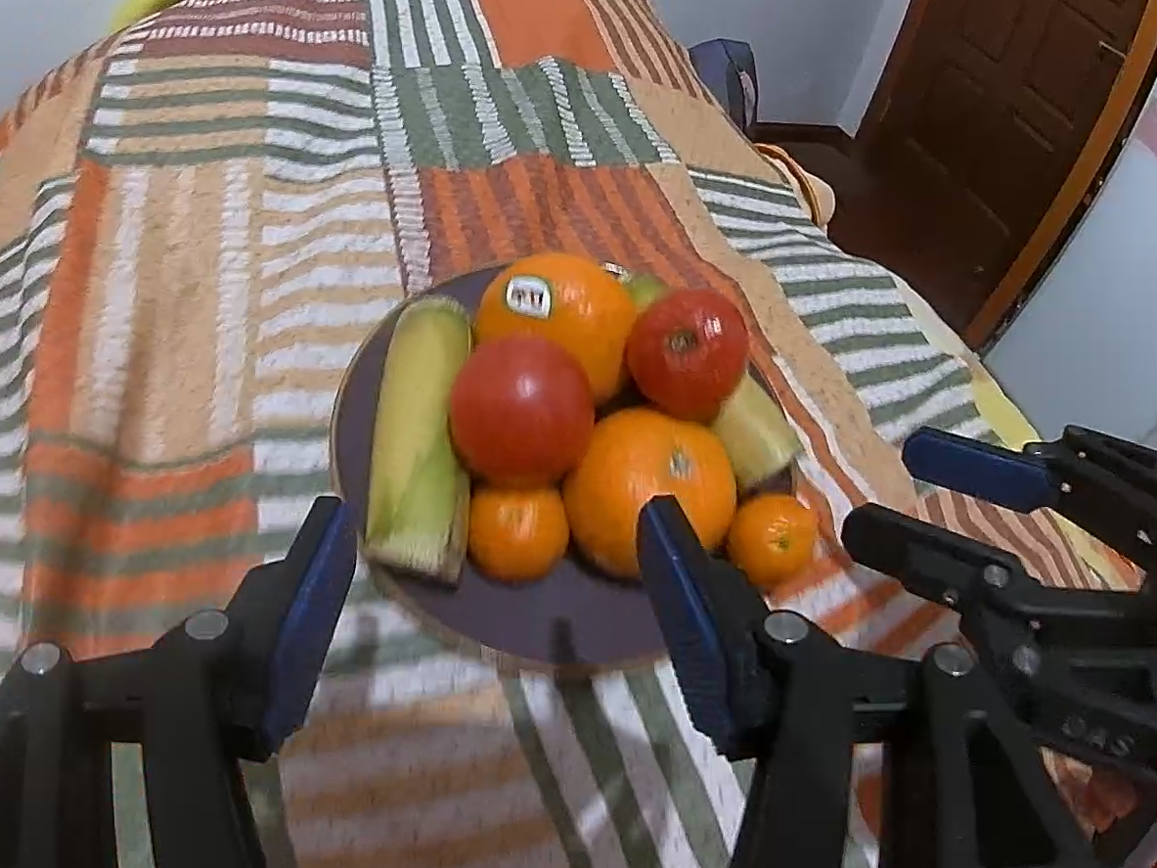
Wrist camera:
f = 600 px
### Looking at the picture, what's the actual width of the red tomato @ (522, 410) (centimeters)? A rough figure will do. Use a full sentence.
The width across the red tomato @ (522, 410) works out to 5 cm.

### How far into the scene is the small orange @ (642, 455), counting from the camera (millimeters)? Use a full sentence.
The z-distance from the camera to the small orange @ (642, 455) is 199 mm.

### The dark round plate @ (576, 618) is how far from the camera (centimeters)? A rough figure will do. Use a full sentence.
The depth of the dark round plate @ (576, 618) is 20 cm.

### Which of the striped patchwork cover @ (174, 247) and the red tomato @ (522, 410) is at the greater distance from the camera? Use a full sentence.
Between the striped patchwork cover @ (174, 247) and the red tomato @ (522, 410), the object deeper in the scene is the striped patchwork cover.

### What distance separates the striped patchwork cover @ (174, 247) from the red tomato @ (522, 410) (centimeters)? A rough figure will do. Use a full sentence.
In the real scene, the striped patchwork cover @ (174, 247) and the red tomato @ (522, 410) are separated by 22 cm, point to point.

